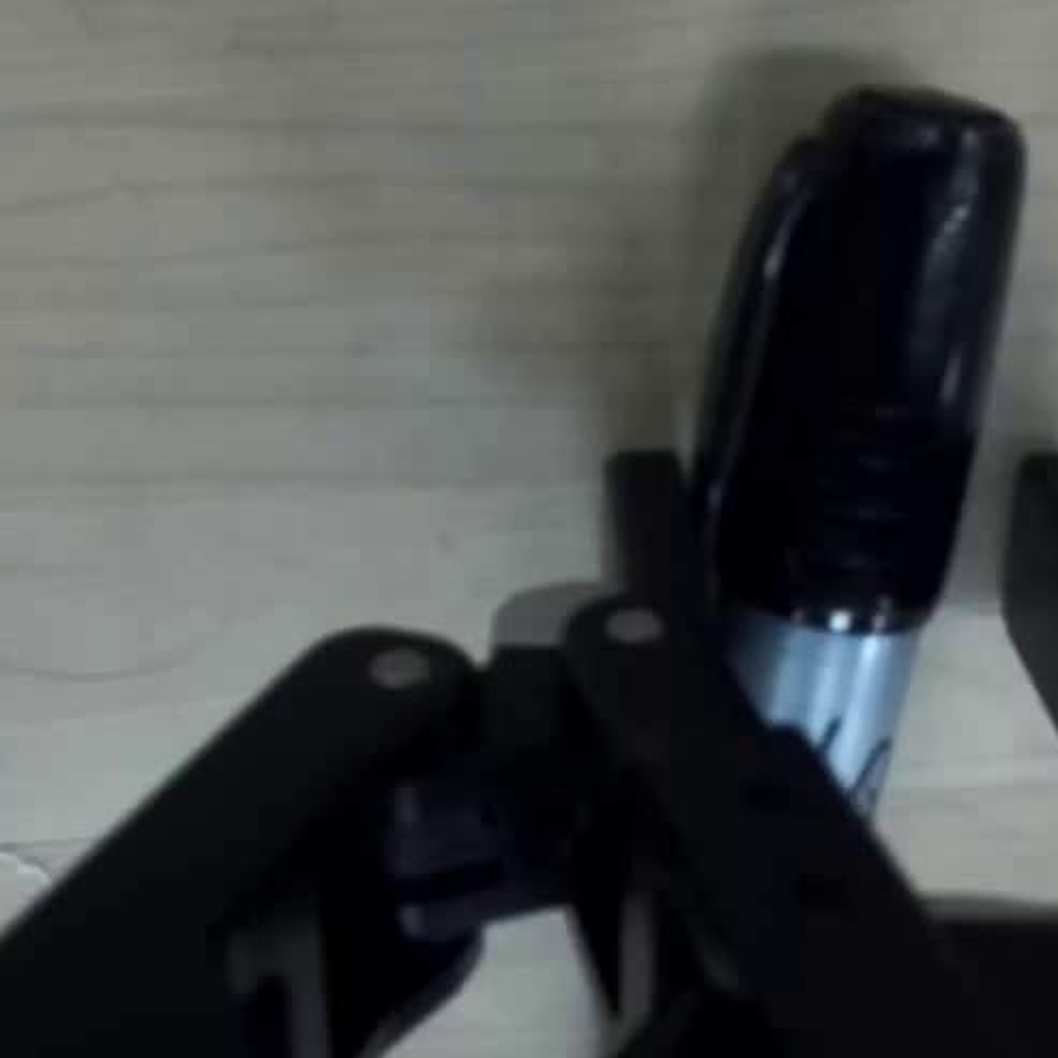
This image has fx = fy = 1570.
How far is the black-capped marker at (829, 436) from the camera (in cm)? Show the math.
Real size ~ 2.6 cm
Endpoints: (701, 411), (973, 464)
Size in pixels = sqrt((973 - 701)**2 + (464 - 411)**2) = 277 px
Depth = focal length * real size / size in pixels = 1570 * 2.6 / 277 = 14.7 cm
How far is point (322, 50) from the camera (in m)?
0.151
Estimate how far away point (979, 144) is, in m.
0.141
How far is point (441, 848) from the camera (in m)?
0.116
